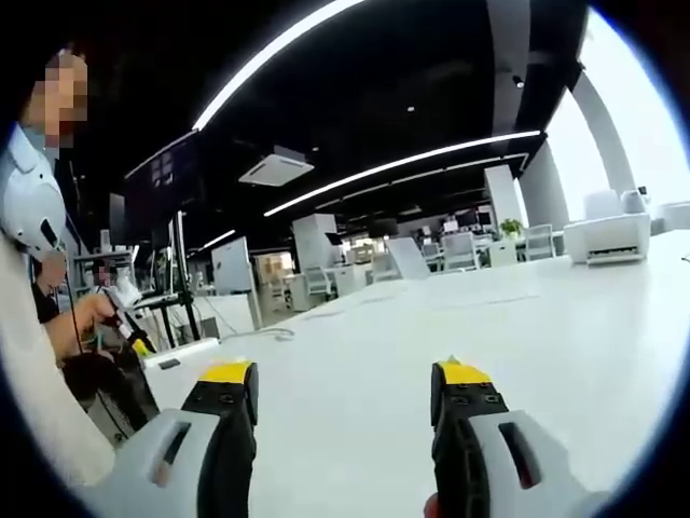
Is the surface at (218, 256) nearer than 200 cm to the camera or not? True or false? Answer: false
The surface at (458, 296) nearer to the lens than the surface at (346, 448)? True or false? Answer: false
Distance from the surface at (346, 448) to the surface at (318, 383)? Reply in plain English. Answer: About 13.6 cm.
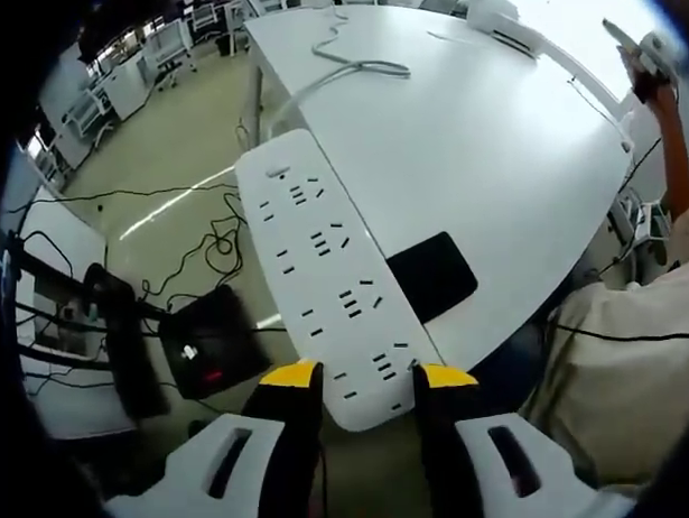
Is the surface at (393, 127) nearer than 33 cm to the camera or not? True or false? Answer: true
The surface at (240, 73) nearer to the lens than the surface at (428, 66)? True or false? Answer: false
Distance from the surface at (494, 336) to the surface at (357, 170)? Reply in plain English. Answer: About 16.7 cm.
